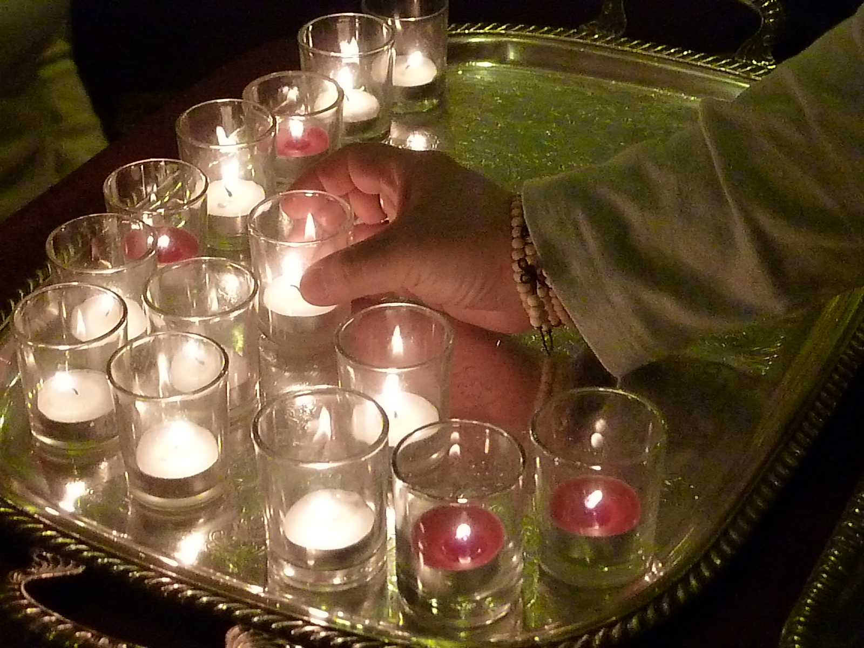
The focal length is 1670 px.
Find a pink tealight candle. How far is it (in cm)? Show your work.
Position in the image: (594, 506)
Edge pixels: (548, 504), (640, 509)
Size in the image = √((640 − 548)² + (509 − 504)²) = 92 px
Physical size ≈ 3.7 cm
Distance = focal length × physical size ÷ size in the image = 1670 × 3.7 ÷ 92 = 67.2 cm
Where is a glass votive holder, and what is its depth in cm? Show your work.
Position in the image: (323, 486)
Edge pixels: (316, 388), (328, 588)
Size in the image = √((328 − 316)² + (588 − 388)²) = 200 px
Physical size ≈ 8.2 cm
Distance = focal length × physical size ÷ size in the image = 1670 × 8.2 ÷ 200 = 68.5 cm
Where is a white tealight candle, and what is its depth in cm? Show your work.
Position in the image: (328, 519)
Edge pixels: (282, 525), (374, 514)
Size in the image = √((374 − 282)² + (525 − 514)²) = 93 px
Physical size ≈ 3.8 cm
Distance = focal length × physical size ÷ size in the image = 1670 × 3.8 ÷ 93 = 68.2 cm
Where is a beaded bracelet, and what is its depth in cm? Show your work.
Position in the image: (534, 280)
Edge pixels: (513, 197), (551, 351)
Size in the image = √((551 − 513)² + (351 − 197)²) = 159 px
Physical size ≈ 7.2 cm
Distance = focal length × physical size ÷ size in the image = 1670 × 7.2 ÷ 159 = 75.6 cm
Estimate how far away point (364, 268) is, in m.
0.768
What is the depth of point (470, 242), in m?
0.772
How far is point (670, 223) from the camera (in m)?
0.718
